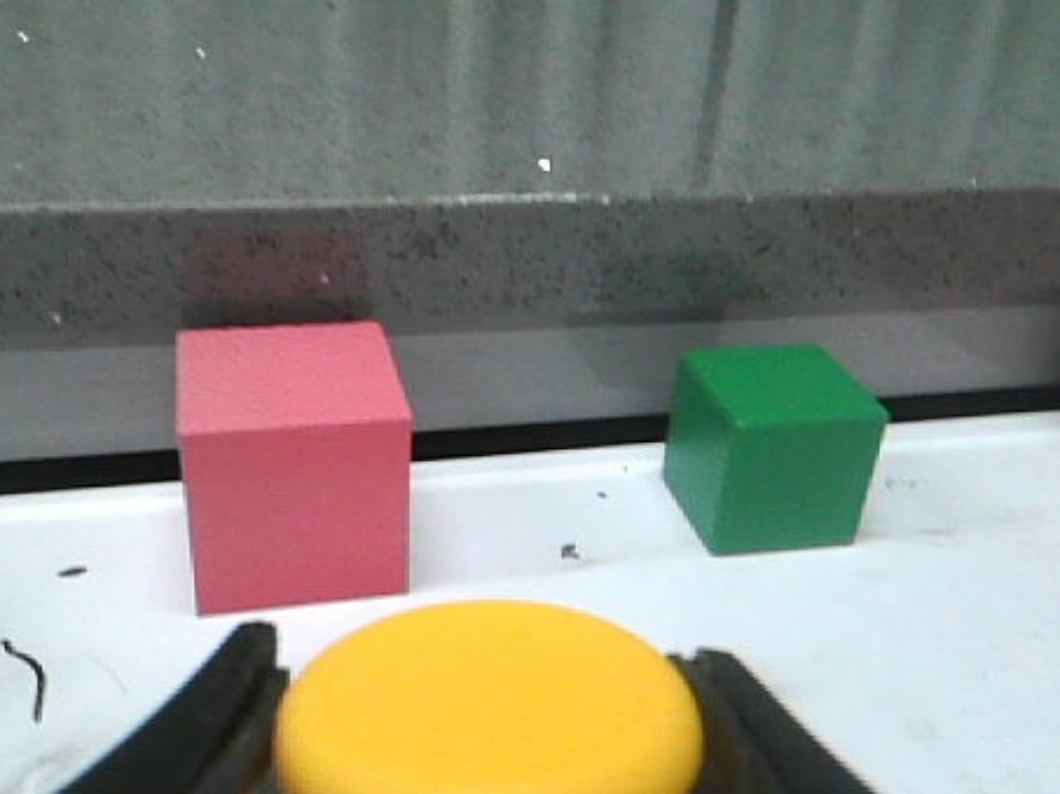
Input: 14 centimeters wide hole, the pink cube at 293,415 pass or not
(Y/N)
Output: Y
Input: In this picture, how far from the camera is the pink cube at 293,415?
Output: 29.4 centimeters
